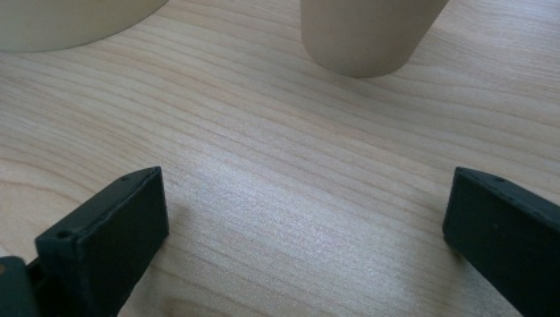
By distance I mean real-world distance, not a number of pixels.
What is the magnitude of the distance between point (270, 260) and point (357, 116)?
0.217 feet

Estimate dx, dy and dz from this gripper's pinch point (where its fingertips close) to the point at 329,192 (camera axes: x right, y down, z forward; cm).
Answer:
(0.9, 0.6, -0.8)

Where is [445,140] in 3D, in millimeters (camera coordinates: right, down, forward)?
(66, -7, 113)

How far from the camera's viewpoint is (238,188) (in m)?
0.105

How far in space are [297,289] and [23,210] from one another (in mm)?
101

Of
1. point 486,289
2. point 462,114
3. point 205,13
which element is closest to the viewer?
point 486,289

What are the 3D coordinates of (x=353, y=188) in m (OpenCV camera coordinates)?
(0.027, 0.011, 0.105)

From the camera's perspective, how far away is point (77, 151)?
0.112m

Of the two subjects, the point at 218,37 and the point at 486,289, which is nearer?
the point at 486,289

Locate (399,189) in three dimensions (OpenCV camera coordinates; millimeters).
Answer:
(44, 11, 104)

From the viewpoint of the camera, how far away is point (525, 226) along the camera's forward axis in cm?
6.0

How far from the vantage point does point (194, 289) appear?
3.56 inches

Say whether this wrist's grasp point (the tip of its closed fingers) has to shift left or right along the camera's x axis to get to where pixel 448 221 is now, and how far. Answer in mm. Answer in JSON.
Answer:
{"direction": "right", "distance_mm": 42}

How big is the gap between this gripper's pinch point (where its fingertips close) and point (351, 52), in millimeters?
53

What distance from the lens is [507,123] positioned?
0.116 meters

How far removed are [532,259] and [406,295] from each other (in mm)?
39

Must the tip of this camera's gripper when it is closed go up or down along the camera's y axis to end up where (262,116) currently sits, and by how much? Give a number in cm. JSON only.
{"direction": "up", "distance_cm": 2.4}

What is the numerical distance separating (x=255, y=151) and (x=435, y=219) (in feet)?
0.226

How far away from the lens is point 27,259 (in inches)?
3.69

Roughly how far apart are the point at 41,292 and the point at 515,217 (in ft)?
0.311

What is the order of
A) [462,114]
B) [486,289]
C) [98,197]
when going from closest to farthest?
[98,197] < [486,289] < [462,114]

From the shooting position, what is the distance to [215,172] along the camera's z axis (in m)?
0.107

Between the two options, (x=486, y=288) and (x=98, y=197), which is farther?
(x=486, y=288)

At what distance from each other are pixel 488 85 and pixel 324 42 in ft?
0.247

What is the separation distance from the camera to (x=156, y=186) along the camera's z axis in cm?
7.7

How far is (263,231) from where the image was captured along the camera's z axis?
0.098 meters

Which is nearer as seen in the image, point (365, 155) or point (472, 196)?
point (472, 196)
